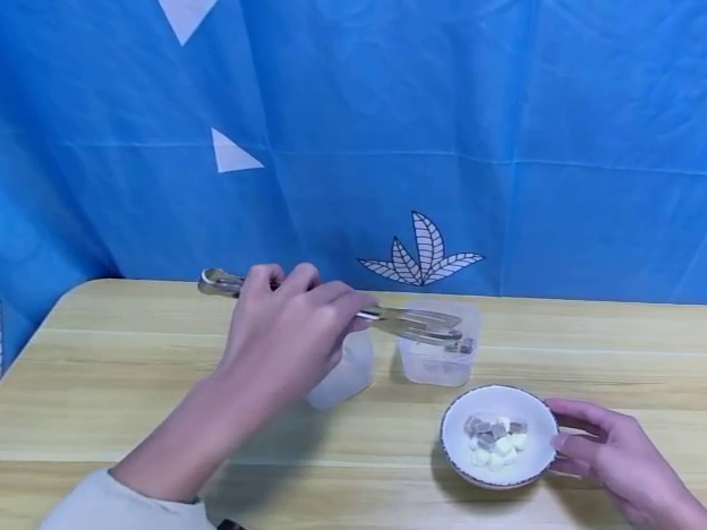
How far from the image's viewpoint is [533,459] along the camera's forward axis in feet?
1.545

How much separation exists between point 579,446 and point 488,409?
12.1 cm

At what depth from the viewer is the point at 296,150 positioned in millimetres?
586

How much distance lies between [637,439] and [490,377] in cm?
20.8

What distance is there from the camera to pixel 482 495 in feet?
1.607

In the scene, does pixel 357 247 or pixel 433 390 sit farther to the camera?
pixel 357 247

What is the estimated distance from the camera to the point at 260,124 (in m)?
0.573

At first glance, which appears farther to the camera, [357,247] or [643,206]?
[357,247]

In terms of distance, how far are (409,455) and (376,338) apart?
171 mm

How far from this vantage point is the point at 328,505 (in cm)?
50.3

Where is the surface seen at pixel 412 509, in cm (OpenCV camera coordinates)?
(5.3, 25.8, 49.1)

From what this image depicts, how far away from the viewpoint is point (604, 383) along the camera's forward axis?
22.31 inches

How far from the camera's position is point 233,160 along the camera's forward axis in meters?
0.609

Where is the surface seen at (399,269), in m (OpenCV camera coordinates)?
(0.057, 0.007, 0.685)

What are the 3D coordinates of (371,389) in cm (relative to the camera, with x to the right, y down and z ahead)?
(1.8, 15.5, 60.3)

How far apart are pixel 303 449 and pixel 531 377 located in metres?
0.263

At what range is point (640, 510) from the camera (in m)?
0.377

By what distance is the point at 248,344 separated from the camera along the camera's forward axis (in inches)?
16.30

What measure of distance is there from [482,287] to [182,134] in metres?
0.373

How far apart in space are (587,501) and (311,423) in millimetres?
301
